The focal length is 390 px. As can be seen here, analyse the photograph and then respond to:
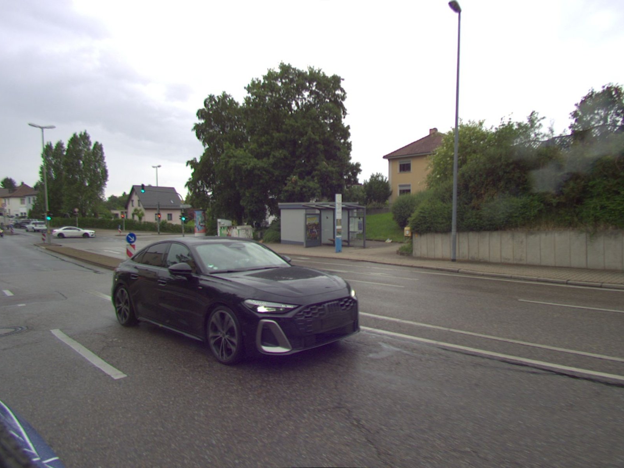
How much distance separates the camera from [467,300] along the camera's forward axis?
28.7ft

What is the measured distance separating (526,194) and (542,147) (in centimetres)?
186

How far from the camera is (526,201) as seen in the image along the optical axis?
47.9 feet

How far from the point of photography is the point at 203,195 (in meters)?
49.0

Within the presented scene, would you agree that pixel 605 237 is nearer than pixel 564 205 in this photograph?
Yes

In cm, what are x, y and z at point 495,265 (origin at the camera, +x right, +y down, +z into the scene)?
(730, 121, 1520)

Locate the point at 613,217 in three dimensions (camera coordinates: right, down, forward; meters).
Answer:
(9.62, -0.52, 12.03)

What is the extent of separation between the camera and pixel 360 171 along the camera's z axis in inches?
1414

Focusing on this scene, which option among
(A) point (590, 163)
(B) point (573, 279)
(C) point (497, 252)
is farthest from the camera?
(C) point (497, 252)

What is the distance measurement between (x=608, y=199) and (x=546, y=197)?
1996mm

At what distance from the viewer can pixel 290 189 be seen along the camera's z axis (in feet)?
114

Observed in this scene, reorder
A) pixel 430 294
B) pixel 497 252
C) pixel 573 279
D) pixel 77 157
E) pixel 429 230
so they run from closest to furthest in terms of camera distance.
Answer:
pixel 430 294, pixel 573 279, pixel 497 252, pixel 429 230, pixel 77 157

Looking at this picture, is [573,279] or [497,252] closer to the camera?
[573,279]

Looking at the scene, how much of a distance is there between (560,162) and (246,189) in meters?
30.5

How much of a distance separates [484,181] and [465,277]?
14.3 ft

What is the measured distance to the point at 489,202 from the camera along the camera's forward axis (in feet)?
50.4

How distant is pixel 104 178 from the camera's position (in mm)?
72671

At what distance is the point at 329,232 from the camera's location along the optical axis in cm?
2945

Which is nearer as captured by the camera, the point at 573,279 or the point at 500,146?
the point at 573,279

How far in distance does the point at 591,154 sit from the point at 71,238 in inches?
2169

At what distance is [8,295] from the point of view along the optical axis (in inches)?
405

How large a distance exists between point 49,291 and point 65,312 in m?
3.84

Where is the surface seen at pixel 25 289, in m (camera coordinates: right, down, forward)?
(-8.29, 1.55, 11.64)
